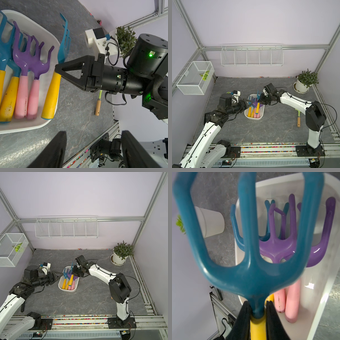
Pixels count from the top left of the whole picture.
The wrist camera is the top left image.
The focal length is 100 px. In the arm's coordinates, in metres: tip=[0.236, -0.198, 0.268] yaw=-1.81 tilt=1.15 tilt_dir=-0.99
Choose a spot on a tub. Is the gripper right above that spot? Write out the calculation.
Tub: at (6, 130)
Where the gripper would land: (9, 120)
Gap right in the image ≈ -0.012 m
Gap up in the image ≈ -0.012 m
Image right, in the arm's axes = (cos(yaw), sin(yaw)) = (cos(-1.81), sin(-1.81)) = (-0.237, -0.972)
Image up, in the arm's axes = (-sin(yaw), cos(yaw)) = (0.972, -0.237)
Move = gap right × image right + gap up × image up = -0.012 × (-0.237, -0.972) + (-0.012) × (0.972, -0.237) = (-0.009, 0.015) m
Goal = tip + move = (0.236, -0.198) + (-0.009, 0.015) = (0.227, -0.183) m
Length of the move = √((-0.009)² + 0.015²) = 0.017 m
Lined up (within 0.02 m)? 0.017 < 0.02, so yes
